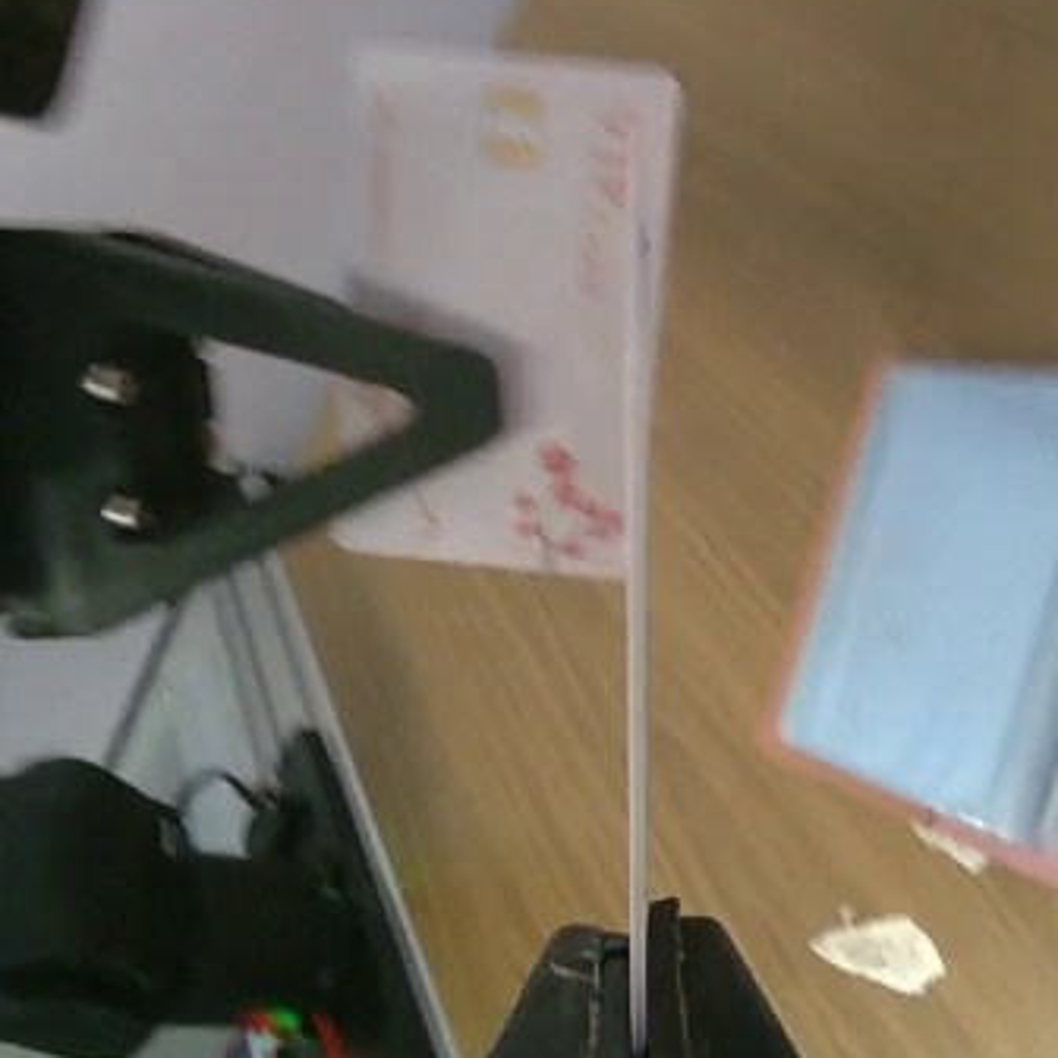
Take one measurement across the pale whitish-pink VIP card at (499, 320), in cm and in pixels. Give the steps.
True size ≈ 8.4 cm
Edges: (480, 561), (520, 58)
Size in pixels = sqrt((520 - 480)^2 + (561 - 58)^2) = 505 px
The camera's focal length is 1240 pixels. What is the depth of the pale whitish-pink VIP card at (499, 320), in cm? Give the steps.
Distance from the camera = focal length * true size / size in pixels = 1240 * 8.4 / 505 = 20.6 cm
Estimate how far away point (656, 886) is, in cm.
34.2
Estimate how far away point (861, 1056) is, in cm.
27.2
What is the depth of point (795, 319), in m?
0.35
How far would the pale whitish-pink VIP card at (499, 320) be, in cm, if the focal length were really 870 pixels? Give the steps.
Distance from the camera = focal length * true size / size in pixels = 870 * 8.4 / 505 = 14.5 cm
